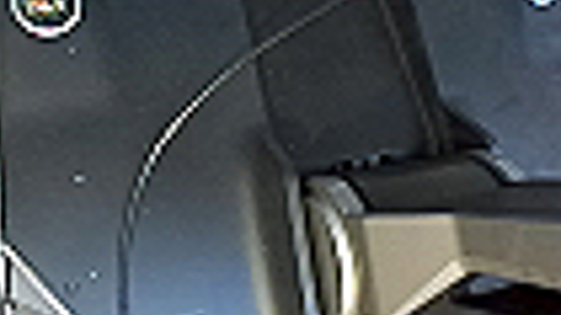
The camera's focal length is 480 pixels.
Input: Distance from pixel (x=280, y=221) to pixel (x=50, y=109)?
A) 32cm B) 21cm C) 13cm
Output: B
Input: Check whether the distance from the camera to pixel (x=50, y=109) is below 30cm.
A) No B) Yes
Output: A
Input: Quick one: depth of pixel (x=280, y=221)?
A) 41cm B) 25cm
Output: A
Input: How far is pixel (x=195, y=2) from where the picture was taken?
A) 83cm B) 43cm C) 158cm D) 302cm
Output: B
